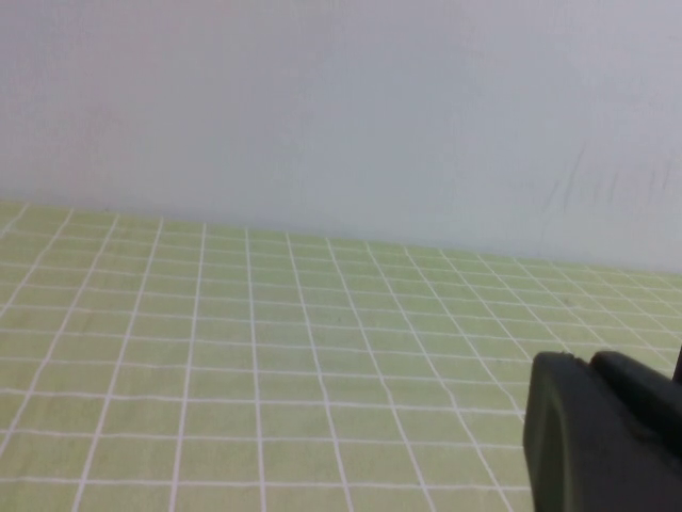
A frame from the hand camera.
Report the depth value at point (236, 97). 63.4 cm.
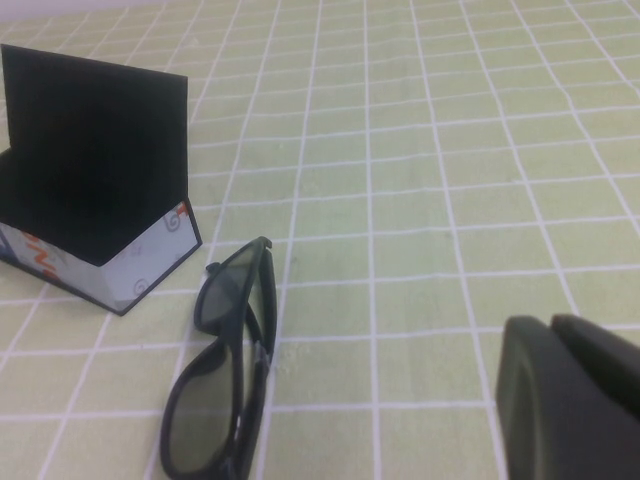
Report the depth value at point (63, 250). 33.7 cm.
